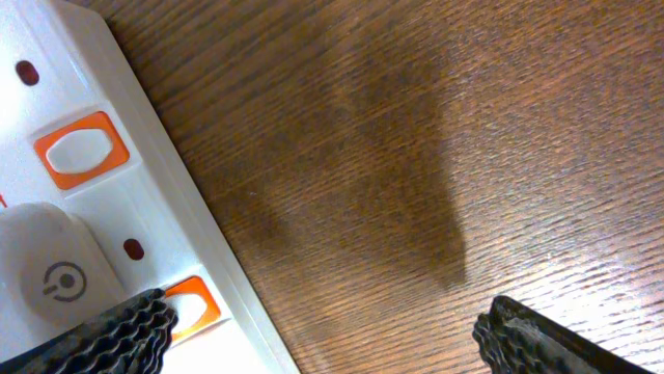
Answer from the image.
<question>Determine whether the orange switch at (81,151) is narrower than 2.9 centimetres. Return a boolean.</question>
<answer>true</answer>
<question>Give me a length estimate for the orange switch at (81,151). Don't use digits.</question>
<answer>two centimetres</answer>
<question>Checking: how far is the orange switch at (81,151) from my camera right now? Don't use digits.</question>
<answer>nine centimetres</answer>
